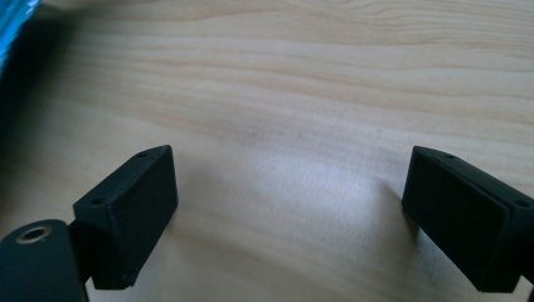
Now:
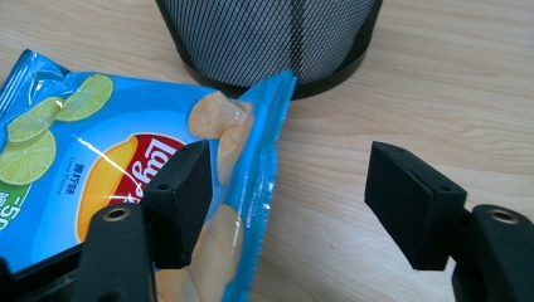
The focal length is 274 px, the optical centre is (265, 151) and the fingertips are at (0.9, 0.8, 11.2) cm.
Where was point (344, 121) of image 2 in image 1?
[194, 3]
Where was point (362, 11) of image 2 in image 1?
out of view
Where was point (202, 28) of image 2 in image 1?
out of view
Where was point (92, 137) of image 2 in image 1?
out of view
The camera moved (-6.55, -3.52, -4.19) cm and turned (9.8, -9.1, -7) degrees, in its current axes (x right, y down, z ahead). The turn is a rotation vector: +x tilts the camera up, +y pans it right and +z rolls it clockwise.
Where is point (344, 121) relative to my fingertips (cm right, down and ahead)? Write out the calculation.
In image 1: (194, 3)
Lens distortion: small
Corrected for the turn = (194, 3) rotated by (-9.8, 9.1, 7) degrees = (256, 57)
Shift in x = 256 − 344 = -88 px
Pixels from centre = 256 − 265 = -9 px
Depth = (focal length × move right − pixels from centre × move ahead) / shift = (274 × (-6.55) − (-9) × (-4.19)) / (-88) = (-1794.7 − 37.71) / (-88) = -1832.41 / (-88) = 20.8 cm
Right of the camera = (x − centre x) × depth / focal length = (344 − 265) × 20.8 / 274 = 6.0 cm
Down from the camera = (y − centre y) × depth / focal length = (121 − 151) × 20.8 / 274 = -2.3 cm
Offset = (right, down, depth) − fingertips = (6.0, -2.3, 20.8) − (0.9, 0.8, 11.2) = (5.1, -3.1, 9.6) cm
Between the fingers? no
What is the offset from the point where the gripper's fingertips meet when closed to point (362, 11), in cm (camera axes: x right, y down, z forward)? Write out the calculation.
In image 1: out of view, so can't triangulate
Estimated depth ≈ 19.7 cm
Right of the camera = (x − centre x) × depth / focal length = (362 − 265) × 19.7 / 274 = 7.0 cm
Down from the camera = (y − centre y) × depth / focal length = (11 − 151) × 19.7 / 274 = -10.1 cm
Offset = (right, down, depth) − fingertips = (7.0, -10.1, 19.7) − (0.9, 0.8, 11.2) = (6.1, -10.9, 8.5) cm
Between the fingers? no
